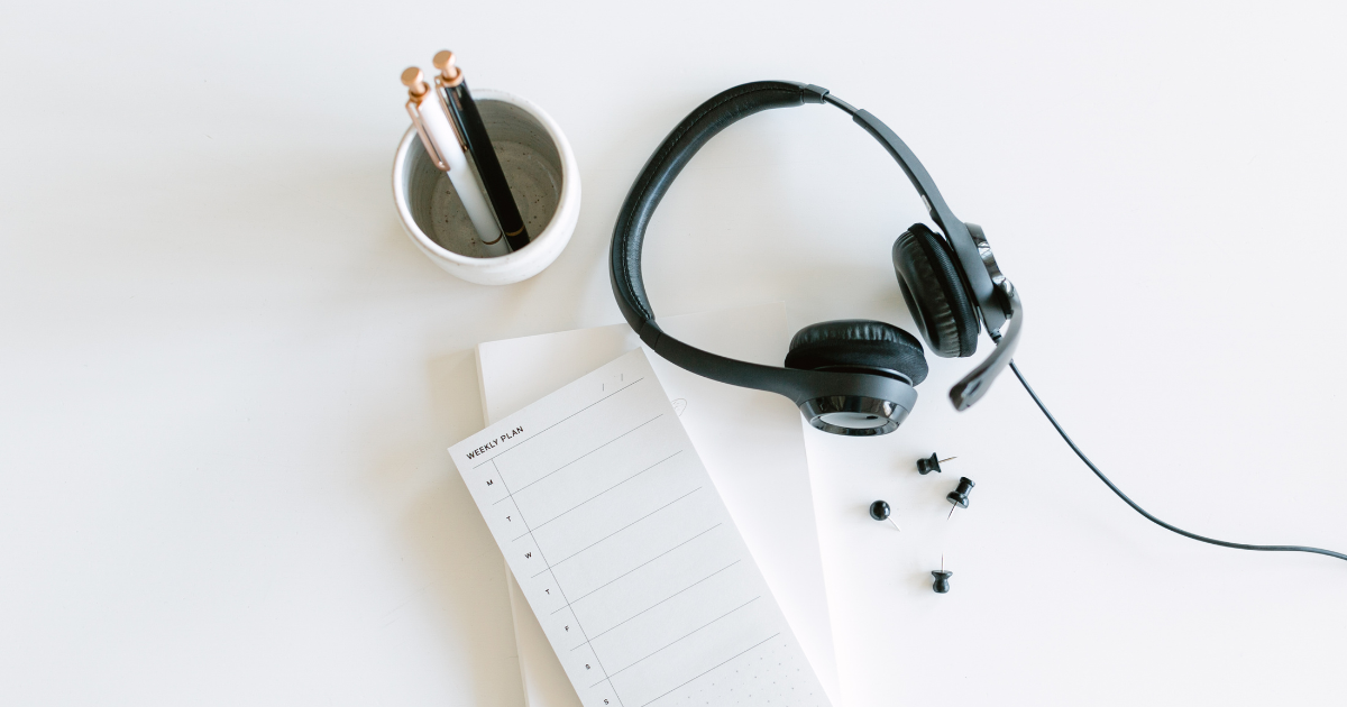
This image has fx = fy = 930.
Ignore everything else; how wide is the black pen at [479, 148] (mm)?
10
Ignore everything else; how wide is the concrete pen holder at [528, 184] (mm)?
83
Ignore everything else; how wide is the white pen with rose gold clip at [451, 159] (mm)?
12
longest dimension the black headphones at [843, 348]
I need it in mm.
184
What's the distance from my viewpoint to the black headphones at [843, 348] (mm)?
417
